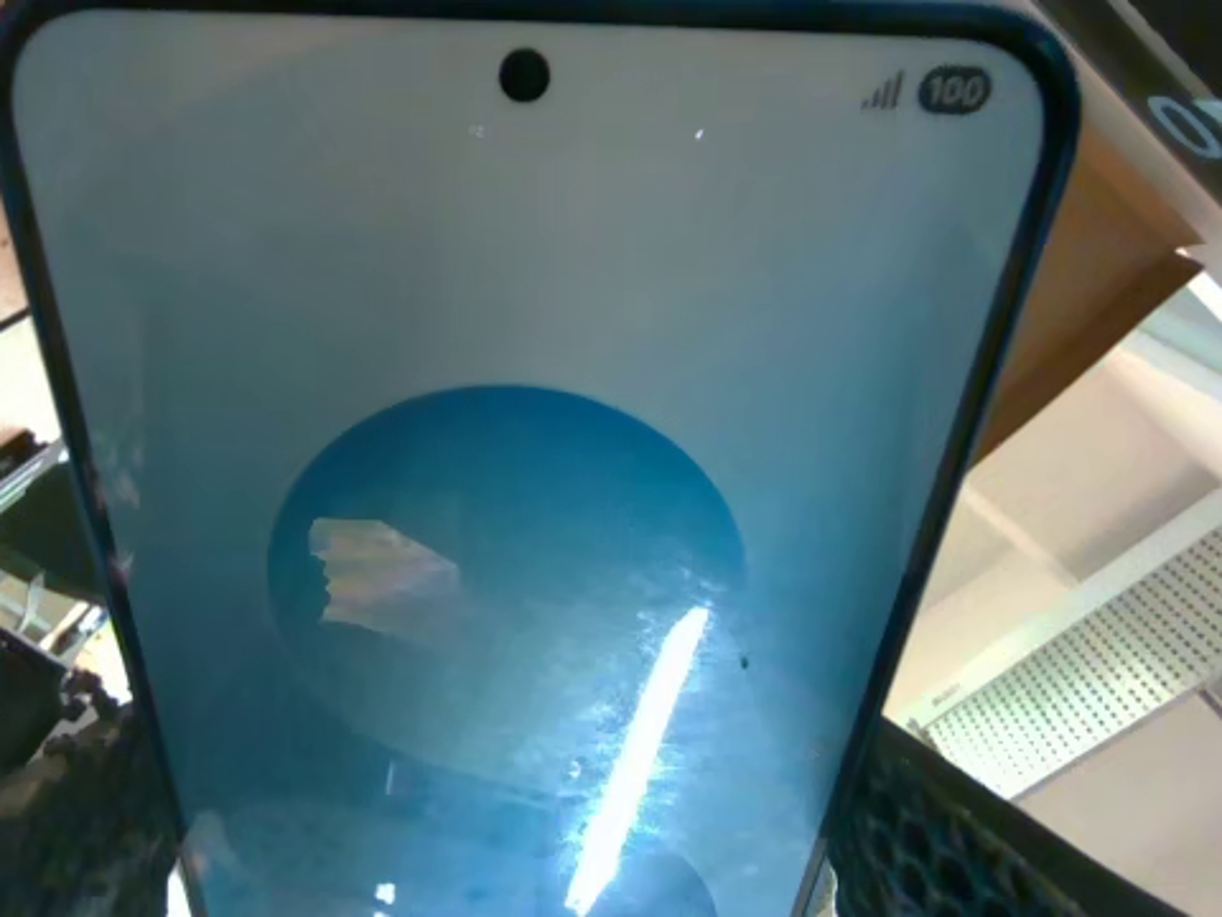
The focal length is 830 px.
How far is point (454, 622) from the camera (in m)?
0.077
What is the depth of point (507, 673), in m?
0.080
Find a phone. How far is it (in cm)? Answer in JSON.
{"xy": [528, 284], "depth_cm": 6.3}
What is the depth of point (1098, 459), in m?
2.526
